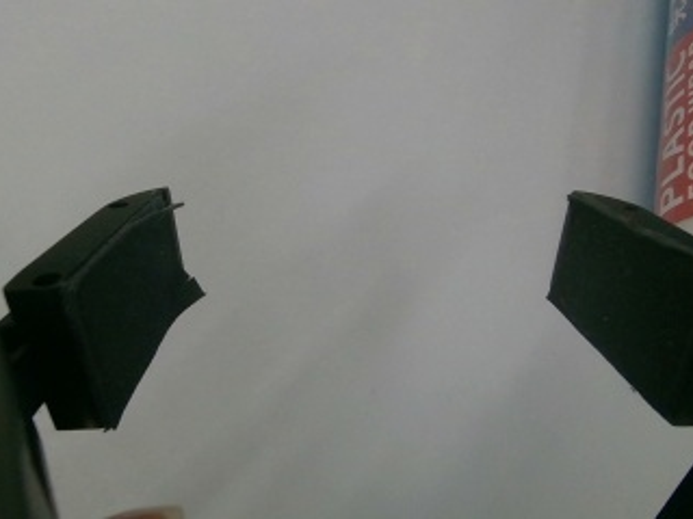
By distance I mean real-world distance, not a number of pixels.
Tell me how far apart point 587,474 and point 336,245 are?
125 millimetres

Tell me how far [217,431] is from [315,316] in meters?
0.053

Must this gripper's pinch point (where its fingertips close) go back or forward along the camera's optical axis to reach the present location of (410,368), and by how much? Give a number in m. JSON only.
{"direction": "forward", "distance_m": 0.069}

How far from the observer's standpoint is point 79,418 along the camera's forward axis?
0.246 ft

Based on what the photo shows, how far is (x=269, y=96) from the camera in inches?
8.57

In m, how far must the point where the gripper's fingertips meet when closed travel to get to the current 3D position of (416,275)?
0.087

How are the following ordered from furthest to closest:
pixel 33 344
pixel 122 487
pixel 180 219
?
1. pixel 180 219
2. pixel 122 487
3. pixel 33 344

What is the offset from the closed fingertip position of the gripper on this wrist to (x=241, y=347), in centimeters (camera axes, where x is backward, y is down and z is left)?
(-6.6, 3.7, 4.3)

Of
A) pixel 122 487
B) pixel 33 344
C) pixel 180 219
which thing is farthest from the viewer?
pixel 180 219

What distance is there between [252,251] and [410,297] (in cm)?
6.6

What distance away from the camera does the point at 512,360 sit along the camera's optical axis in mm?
181

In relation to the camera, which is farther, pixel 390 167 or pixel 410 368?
pixel 390 167

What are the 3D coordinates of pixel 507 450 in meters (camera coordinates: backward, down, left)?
(-0.168, 0.069, -0.058)

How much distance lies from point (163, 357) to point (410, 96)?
6.26 inches

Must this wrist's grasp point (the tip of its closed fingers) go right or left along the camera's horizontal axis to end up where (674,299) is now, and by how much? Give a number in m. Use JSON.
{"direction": "right", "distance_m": 0.048}

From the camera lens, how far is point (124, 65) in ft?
0.713

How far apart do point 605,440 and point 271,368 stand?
125 millimetres

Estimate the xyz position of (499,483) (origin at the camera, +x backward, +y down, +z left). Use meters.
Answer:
(-0.164, 0.078, -0.053)

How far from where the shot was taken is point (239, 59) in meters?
0.224

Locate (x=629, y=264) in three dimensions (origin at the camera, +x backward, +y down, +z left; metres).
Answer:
(-0.083, 0.001, -0.050)

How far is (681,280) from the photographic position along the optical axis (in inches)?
2.88

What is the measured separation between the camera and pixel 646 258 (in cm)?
7.9

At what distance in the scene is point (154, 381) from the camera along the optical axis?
0.167 metres

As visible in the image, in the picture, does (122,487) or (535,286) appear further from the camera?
(535,286)

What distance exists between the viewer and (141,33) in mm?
225

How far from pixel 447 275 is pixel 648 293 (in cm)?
11.3

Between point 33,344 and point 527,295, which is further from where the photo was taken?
point 527,295
